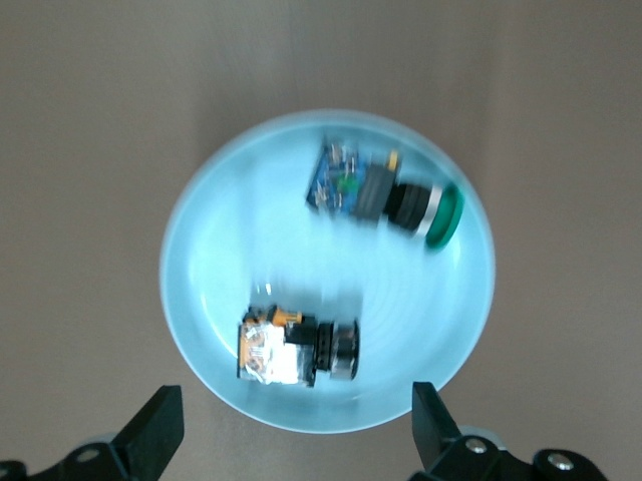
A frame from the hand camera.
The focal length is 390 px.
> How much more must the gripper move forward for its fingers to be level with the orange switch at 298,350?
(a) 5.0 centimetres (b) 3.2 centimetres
(a)
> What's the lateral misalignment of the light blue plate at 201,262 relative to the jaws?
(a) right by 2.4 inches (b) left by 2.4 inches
(b)
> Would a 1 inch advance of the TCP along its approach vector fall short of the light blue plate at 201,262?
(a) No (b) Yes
(b)
